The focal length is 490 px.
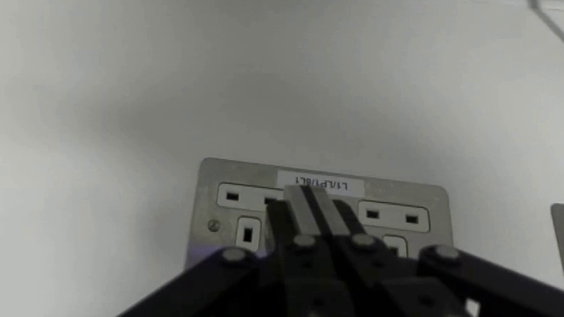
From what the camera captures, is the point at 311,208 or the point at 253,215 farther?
the point at 253,215

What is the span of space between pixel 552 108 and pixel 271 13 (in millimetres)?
195

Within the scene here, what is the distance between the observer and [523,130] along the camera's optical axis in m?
0.336

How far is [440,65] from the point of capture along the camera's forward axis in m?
0.354

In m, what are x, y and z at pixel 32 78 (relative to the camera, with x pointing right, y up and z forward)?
(-0.165, 0.053, 0.305)

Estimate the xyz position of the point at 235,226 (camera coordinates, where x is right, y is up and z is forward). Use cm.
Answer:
(-2.7, -3.8, 27.6)

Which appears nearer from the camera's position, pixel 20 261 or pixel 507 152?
pixel 20 261

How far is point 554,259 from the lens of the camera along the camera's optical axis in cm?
29.6

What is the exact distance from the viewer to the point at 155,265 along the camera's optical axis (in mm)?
260

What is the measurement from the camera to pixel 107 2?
13.54 inches

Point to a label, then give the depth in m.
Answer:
(345,186), 0.297 m

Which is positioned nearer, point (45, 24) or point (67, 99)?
point (67, 99)

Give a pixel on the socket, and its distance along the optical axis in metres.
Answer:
(389, 214), 0.293 metres

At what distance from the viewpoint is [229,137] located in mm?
305

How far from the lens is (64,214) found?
0.266m

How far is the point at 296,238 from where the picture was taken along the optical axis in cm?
12.8

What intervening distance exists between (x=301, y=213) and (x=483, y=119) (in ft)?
0.748

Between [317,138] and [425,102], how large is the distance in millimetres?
78

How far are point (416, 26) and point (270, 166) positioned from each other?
6.25 inches
